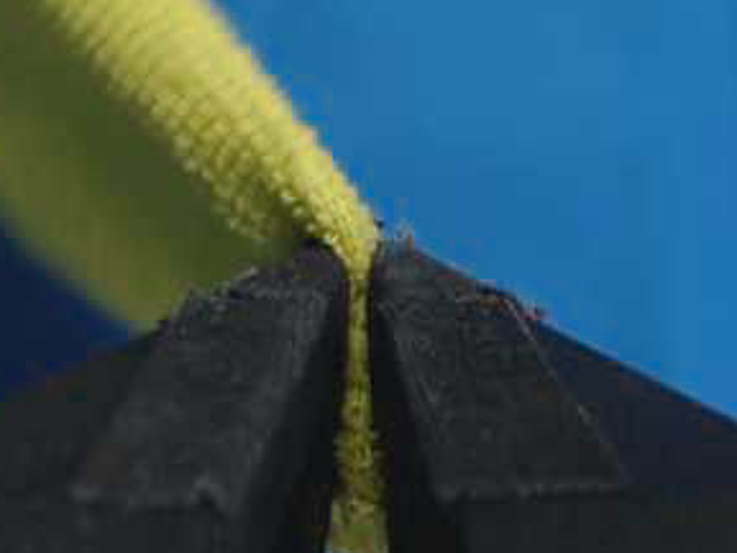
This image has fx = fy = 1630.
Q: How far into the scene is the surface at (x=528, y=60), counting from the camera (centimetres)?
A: 30.0 centimeters, roughly.
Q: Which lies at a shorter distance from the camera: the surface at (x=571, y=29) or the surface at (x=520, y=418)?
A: The surface at (x=520, y=418), I think.
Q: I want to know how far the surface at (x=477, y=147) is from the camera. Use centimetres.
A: Depth: 29.5 centimeters.
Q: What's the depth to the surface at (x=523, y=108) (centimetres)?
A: 29.8 centimeters, roughly.
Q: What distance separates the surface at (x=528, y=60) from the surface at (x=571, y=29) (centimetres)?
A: My estimate is 1.1 centimeters.
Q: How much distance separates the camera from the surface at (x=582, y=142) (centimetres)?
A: It's roughly 29.7 centimeters from the lens.
